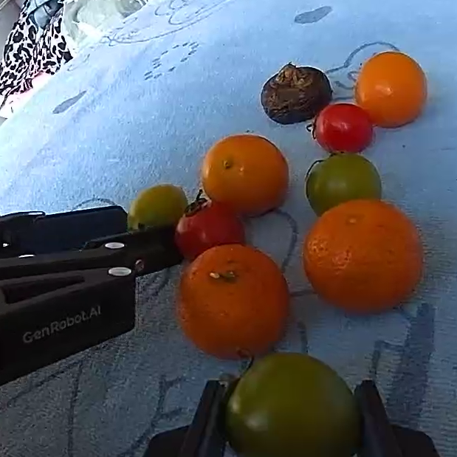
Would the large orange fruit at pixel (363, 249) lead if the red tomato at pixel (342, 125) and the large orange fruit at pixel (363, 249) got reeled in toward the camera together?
yes
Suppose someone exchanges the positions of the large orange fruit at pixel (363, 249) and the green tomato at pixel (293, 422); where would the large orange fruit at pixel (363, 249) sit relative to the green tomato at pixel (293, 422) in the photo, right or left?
left
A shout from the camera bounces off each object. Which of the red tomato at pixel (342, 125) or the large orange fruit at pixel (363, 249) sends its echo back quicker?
the large orange fruit
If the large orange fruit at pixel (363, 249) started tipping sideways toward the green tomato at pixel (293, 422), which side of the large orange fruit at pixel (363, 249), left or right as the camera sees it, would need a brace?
left
